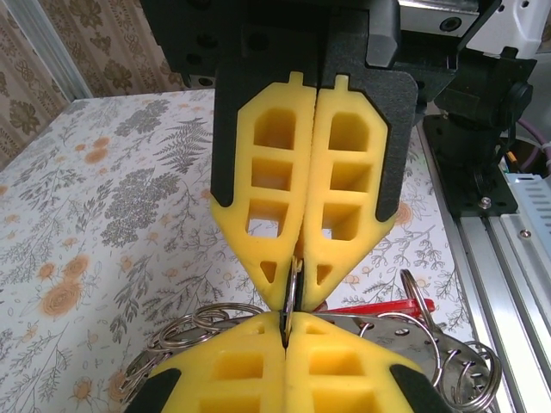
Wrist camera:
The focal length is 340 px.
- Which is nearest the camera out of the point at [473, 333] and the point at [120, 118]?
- That would be the point at [473, 333].
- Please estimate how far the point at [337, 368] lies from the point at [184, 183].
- approx 17.8 inches
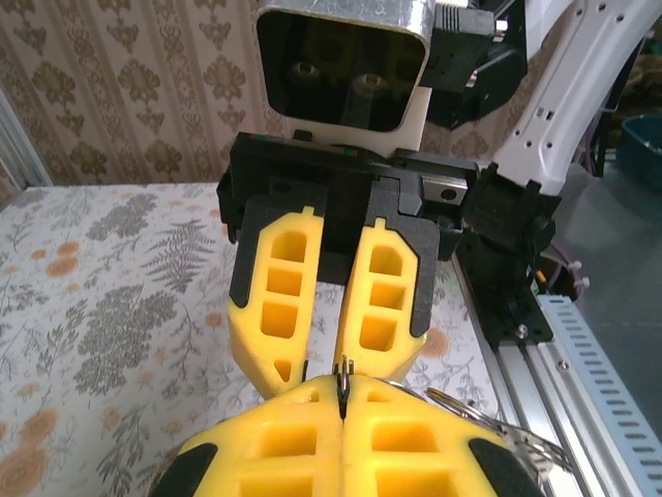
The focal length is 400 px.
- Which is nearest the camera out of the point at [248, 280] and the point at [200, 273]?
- That would be the point at [248, 280].
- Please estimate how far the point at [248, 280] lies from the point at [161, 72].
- approx 25.4 inches
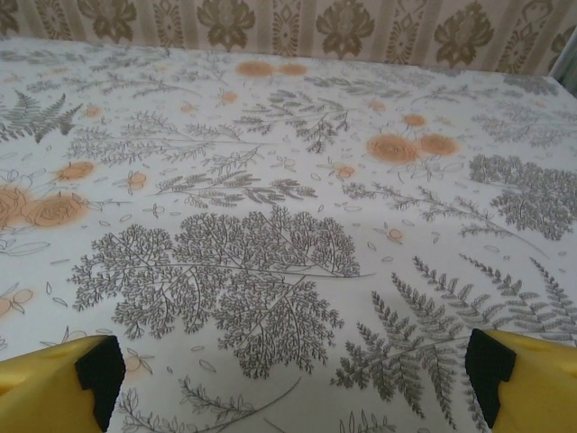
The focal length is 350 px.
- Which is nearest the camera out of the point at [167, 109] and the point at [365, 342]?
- That would be the point at [365, 342].
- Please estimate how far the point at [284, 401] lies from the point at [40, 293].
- approx 5.3 inches
